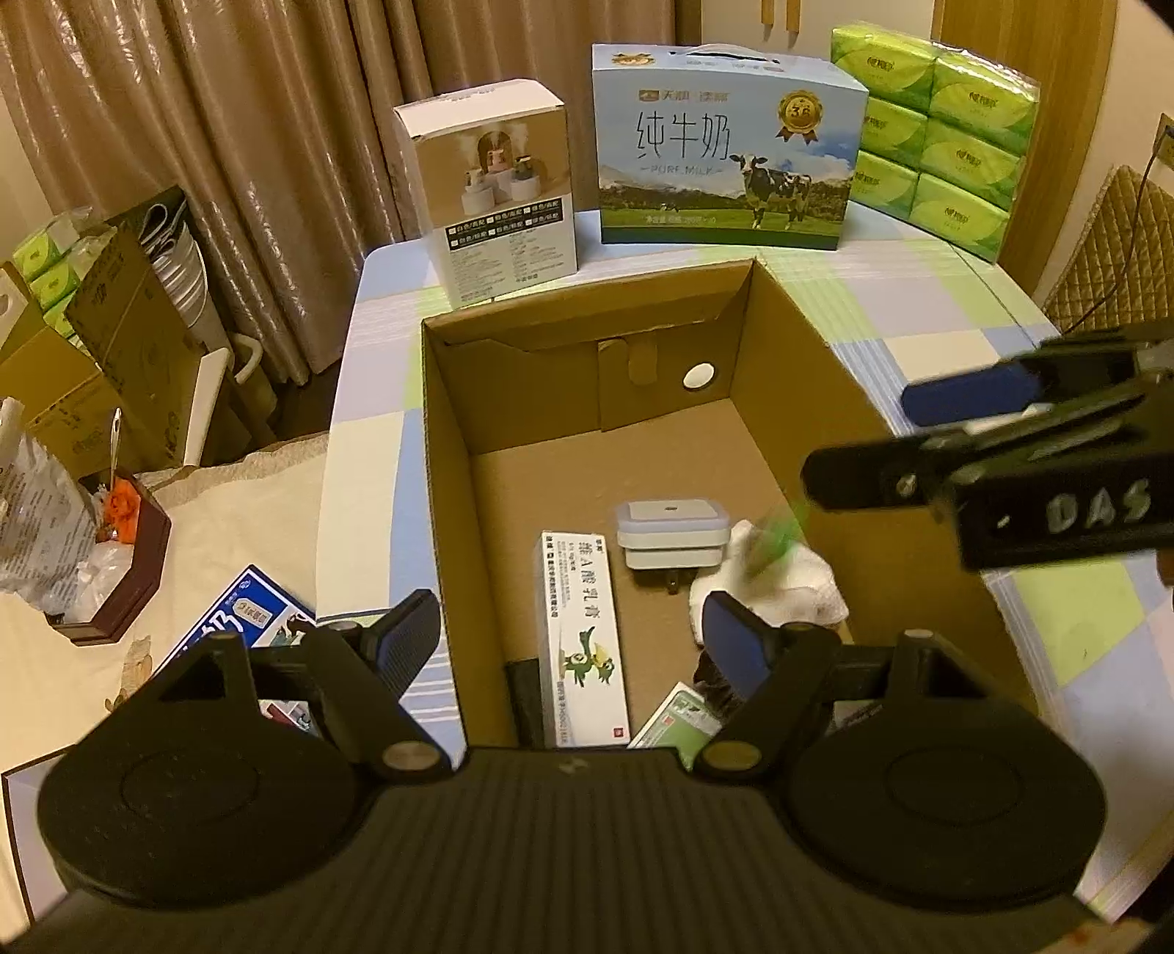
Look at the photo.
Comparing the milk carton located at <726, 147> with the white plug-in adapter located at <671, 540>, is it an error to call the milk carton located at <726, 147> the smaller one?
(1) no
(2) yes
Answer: (2)
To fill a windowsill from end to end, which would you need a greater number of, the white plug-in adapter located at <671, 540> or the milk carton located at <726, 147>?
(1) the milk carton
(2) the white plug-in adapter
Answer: (2)
